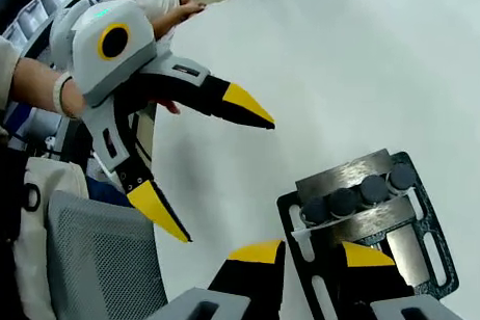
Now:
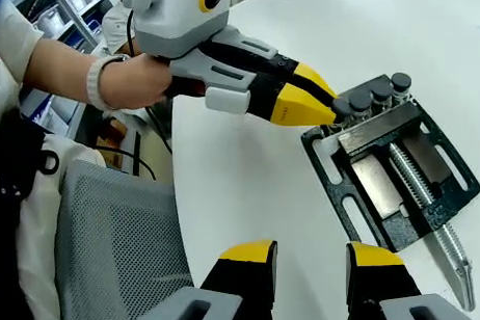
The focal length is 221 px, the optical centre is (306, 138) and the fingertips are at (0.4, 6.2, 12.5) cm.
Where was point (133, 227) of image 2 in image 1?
[116, 254]
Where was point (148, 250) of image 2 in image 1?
[130, 277]
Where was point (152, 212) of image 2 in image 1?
[132, 239]
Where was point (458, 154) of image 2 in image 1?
[445, 244]
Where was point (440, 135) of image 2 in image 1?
[432, 220]
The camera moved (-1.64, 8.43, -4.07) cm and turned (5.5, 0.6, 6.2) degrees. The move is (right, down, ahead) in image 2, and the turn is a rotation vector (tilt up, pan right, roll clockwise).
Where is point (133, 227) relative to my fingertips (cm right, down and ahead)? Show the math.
Match in image 1: (116, 254)
Lens distortion: too large to triangulate
Estimated depth: about 19.6 cm
Right of the camera: about -21.6 cm
Down from the camera: about 11.1 cm
From the fingertips = (right, down, depth) - fingertips = (-21.6, 11.1, 19.6) - (0.4, 6.2, 12.5) = (-22.0, 4.9, 7.1) cm
Would closing now pinch that exact spot? no
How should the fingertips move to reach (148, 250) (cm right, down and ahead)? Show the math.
Match in image 1: (130, 277)
Lens distortion: too large to triangulate
Estimated depth: about 19.6 cm
Right of the camera: about -19.8 cm
Down from the camera: about 14.1 cm
From the fingertips = (right, down, depth) - fingertips = (-19.8, 14.1, 19.6) - (0.4, 6.2, 12.5) = (-20.2, 7.9, 7.1) cm
Would closing now pinch that exact spot? no
